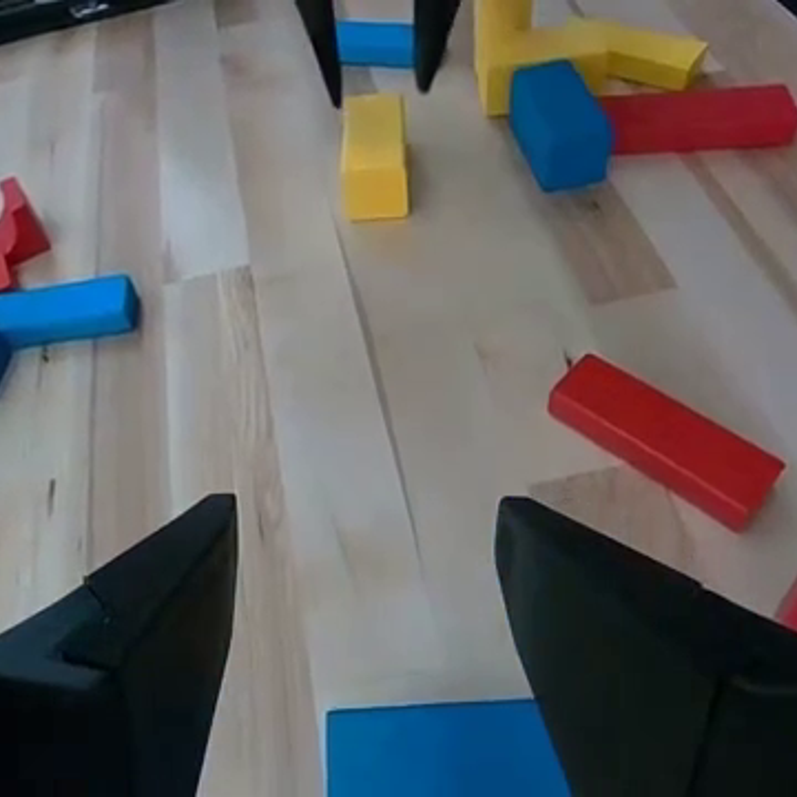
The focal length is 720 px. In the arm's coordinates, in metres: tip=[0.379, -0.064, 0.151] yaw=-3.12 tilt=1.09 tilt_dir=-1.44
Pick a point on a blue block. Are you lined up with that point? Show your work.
Blue block: pixel (446, 749)
Going straight down, the gripper lands at: (432, 759)
Error right in the image ~ 0.004 m
Error up in the image ~ 0.003 m
Image right, in the arm's axes = (cos(yaw), sin(yaw)) = (cos(-3.12), sin(-3.12)) = (-1.000, -0.022)
Image up, in the arm's axes = (-sin(yaw), cos(yaw)) = (0.022, -1.000)
Move = error right * image right + error up * image up = 0.004 * (-1.000, -0.022) + 0.003 * (0.022, -1.000) = (-0.004, -0.003) m
New position = tip + move = (0.379, -0.064) + (-0.004, -0.003) = (0.375, -0.067) m
Length of the move = sqrt((-0.004)**2 + (-0.003)**2) = 0.005 m
Lined up (within 0.02 m)? 0.005 < 0.02, so yes
